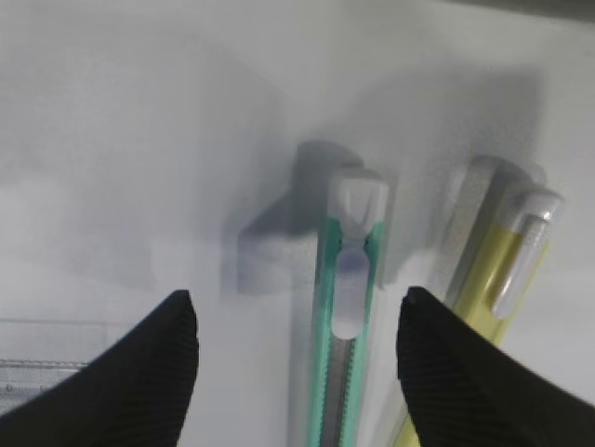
how far to strafe and how far to raise or lower to aim at the green knife at <345, 316>
Reply in plain English.
Approximately 14 mm right and 7 mm down.

left or right of the jaws: the yellow knife at <508, 279>
Reply in plain English.
Right, as far as I can tell.

